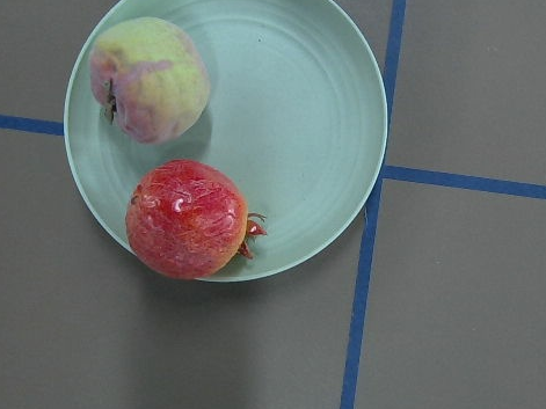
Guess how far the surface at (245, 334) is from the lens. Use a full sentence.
The distance from the camera to the surface at (245, 334) is 40.4 cm.
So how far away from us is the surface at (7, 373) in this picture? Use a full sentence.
The range from the camera to the surface at (7, 373) is 41.0 cm.
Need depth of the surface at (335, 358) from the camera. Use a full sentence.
The distance between the lens and the surface at (335, 358) is 39.9 cm.
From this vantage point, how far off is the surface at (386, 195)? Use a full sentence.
Seen from the camera, the surface at (386, 195) lies at a depth of 40.5 cm.
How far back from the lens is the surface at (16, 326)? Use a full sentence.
The surface at (16, 326) is at a depth of 41.2 cm.
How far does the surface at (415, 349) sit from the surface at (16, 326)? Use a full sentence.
From the surface at (16, 326) to the surface at (415, 349) it is 30.0 cm.
